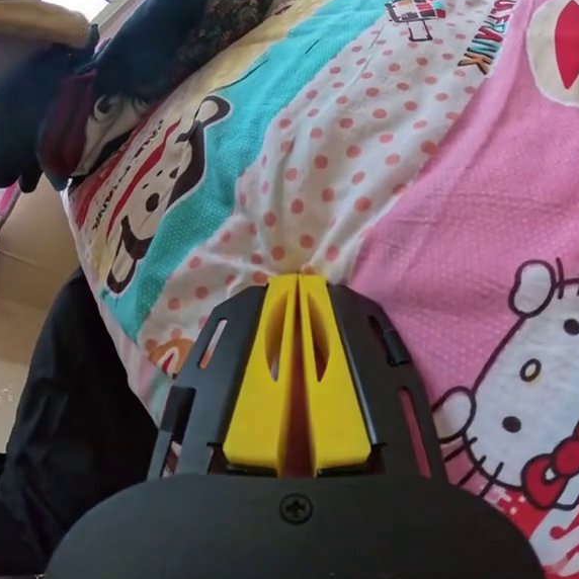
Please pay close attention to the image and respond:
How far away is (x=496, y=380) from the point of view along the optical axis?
9.5 centimetres

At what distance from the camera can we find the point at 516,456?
0.258ft

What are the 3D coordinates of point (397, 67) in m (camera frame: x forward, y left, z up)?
(0.183, -0.090, 0.186)

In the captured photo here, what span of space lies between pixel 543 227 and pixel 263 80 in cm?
28.0

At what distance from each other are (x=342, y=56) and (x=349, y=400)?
29.0 centimetres

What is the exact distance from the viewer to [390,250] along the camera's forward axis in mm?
140

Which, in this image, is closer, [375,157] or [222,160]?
[375,157]

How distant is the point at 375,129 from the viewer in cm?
17.2

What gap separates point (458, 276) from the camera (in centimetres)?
11.9

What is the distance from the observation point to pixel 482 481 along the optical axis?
0.273ft

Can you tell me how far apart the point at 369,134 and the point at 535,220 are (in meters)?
0.119

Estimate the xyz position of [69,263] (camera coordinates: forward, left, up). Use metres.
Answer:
(1.446, 1.377, 0.158)

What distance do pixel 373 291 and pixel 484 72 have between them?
20.5cm

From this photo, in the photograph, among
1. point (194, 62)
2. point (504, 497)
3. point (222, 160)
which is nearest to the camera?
point (504, 497)

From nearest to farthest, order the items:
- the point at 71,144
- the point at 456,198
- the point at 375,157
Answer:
the point at 456,198 < the point at 375,157 < the point at 71,144

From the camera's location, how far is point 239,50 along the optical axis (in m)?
0.343

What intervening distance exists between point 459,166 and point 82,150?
2.599 feet

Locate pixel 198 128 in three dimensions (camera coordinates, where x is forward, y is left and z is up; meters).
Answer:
(0.261, 0.096, 0.170)

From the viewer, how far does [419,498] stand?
43 mm

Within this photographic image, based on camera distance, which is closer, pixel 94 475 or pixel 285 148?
pixel 285 148

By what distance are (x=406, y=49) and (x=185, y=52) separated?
1.449ft

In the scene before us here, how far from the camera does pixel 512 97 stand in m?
0.130

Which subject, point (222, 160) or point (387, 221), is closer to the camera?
point (387, 221)
